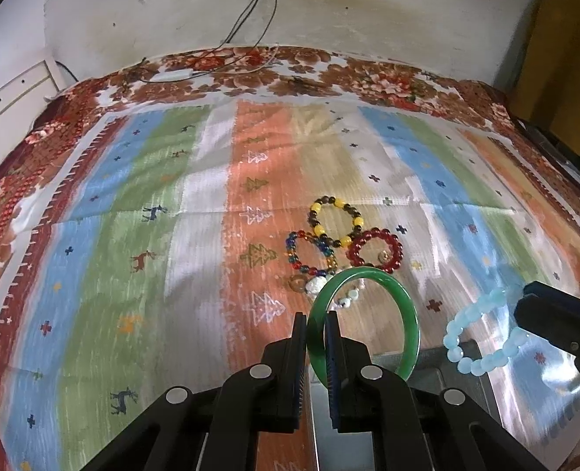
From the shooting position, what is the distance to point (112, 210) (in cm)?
33.8

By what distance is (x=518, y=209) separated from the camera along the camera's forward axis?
1.434 feet

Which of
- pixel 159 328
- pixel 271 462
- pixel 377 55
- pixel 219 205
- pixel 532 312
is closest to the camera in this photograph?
pixel 532 312

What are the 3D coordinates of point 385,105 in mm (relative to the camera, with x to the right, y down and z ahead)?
(274, -395, 701)

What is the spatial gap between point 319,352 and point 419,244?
0.281m

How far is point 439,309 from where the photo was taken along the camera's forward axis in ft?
0.874

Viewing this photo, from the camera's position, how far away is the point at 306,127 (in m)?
0.539

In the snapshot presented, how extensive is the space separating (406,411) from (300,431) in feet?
0.556

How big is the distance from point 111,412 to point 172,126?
1.760ft

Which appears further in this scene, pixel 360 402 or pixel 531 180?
pixel 531 180

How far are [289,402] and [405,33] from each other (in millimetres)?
1226

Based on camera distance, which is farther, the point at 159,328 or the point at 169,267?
the point at 169,267

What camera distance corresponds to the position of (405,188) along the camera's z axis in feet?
1.346

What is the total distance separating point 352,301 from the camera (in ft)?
0.893

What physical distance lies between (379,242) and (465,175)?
34.2 cm

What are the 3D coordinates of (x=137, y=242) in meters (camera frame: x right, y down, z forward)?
(-0.194, 0.005, 0.303)

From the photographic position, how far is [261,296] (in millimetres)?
268

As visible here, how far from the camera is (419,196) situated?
0.401m

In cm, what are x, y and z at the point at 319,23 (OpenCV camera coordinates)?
(8.5, -79.8, 77.5)

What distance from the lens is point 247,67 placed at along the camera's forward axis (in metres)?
0.767

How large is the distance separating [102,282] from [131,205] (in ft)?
0.429

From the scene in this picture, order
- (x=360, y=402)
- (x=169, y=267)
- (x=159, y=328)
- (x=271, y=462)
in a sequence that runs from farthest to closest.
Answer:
(x=169, y=267) → (x=159, y=328) → (x=271, y=462) → (x=360, y=402)

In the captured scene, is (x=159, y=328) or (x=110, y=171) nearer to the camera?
(x=159, y=328)
